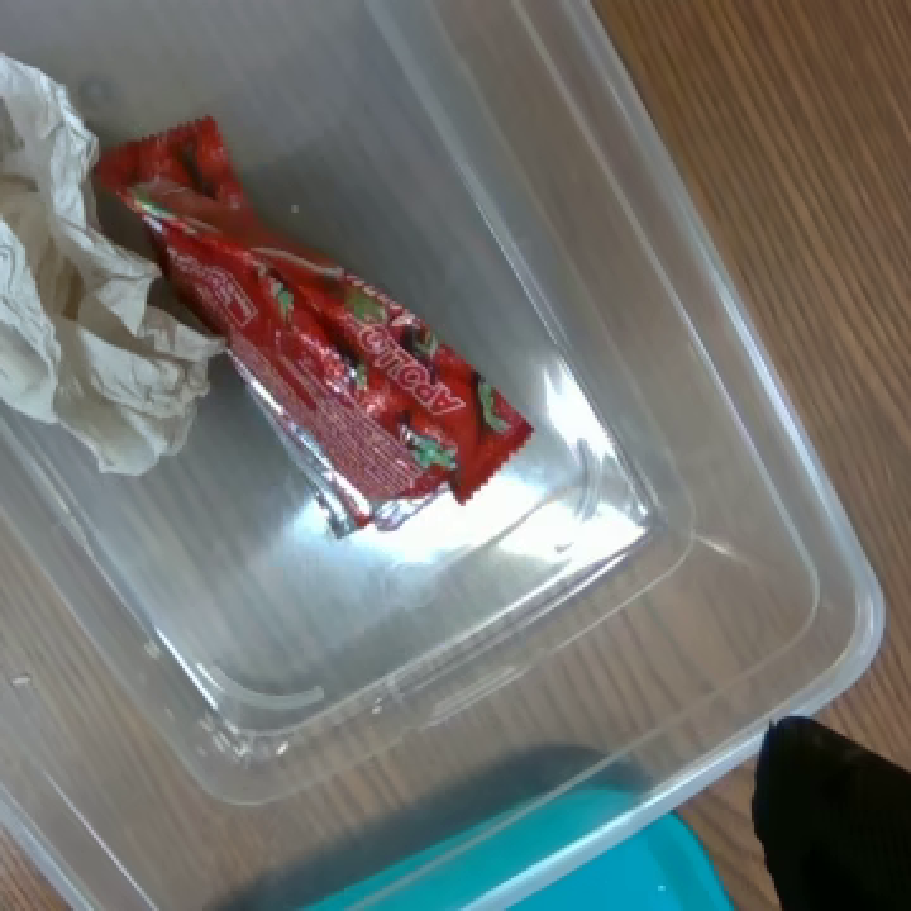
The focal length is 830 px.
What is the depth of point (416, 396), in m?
0.23
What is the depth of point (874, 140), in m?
0.26
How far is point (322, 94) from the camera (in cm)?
25.2
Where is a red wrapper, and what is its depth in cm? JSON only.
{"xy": [401, 428], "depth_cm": 22.4}
